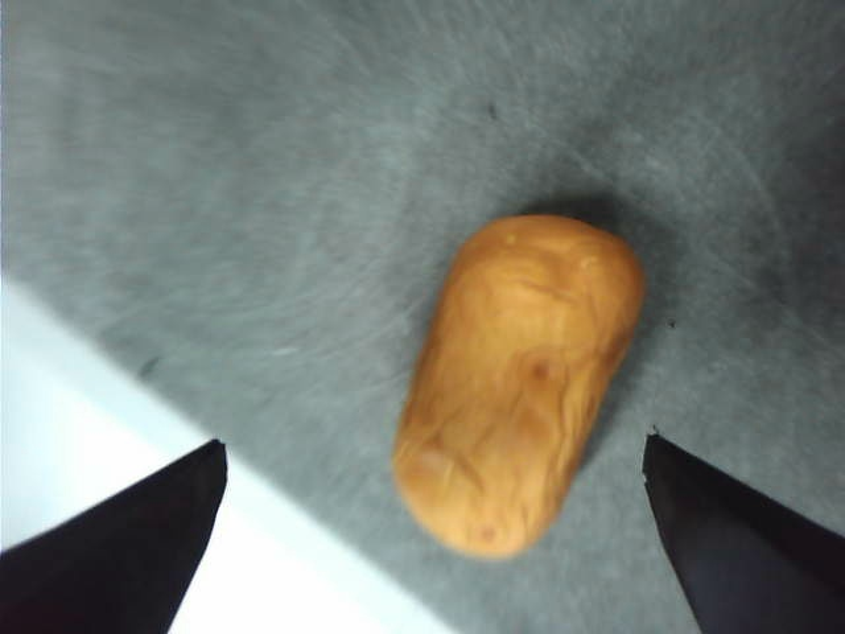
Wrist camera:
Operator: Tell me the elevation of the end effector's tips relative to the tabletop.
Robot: About 6.3cm
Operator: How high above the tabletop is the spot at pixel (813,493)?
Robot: About 0.0cm
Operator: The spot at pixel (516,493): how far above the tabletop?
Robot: About 4.9cm
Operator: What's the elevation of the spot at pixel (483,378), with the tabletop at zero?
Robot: About 4.9cm
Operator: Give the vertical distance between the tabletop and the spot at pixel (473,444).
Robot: About 5.0cm
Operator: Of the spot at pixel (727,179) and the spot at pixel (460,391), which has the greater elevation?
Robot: The spot at pixel (460,391)
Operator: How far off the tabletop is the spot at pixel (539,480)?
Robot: About 5.0cm
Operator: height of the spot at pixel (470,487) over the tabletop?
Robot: About 4.8cm
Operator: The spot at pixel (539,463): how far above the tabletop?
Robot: About 5.0cm
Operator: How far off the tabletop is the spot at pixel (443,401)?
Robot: About 4.7cm
